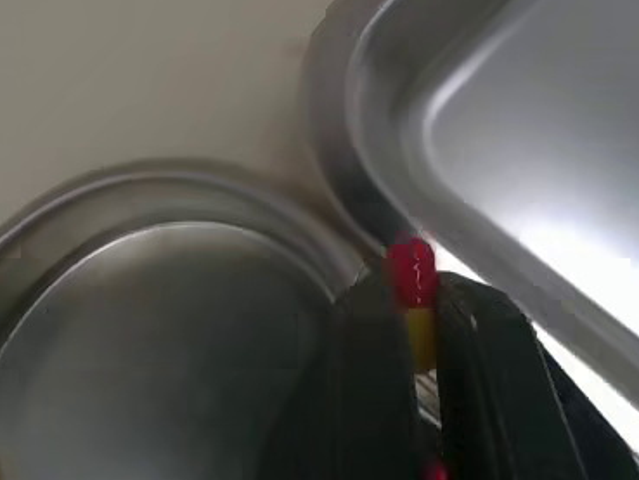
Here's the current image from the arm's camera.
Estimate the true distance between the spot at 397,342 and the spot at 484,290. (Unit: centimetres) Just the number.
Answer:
1.9
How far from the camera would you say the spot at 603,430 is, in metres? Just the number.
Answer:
0.065
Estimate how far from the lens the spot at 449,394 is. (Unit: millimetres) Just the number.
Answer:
81
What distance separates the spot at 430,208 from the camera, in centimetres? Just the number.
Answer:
16.0
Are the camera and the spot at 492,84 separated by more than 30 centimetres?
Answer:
nope
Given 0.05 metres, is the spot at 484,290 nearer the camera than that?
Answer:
nope
